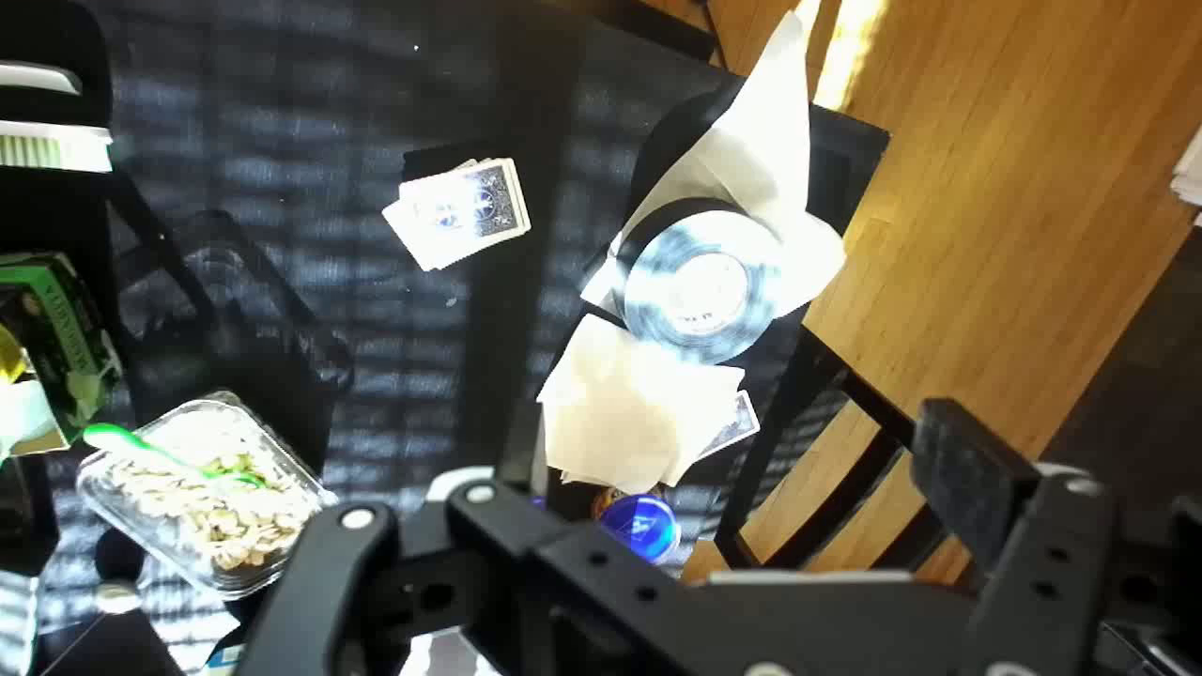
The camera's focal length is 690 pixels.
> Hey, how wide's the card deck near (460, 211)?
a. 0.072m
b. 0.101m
a. 0.072m
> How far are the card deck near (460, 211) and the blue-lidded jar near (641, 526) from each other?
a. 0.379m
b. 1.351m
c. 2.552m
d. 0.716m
a. 0.379m
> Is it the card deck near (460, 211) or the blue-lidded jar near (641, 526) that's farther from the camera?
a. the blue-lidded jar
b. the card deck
a. the blue-lidded jar
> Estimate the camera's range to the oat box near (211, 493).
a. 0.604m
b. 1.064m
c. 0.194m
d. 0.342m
a. 0.604m
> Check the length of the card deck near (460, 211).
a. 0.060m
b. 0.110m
b. 0.110m
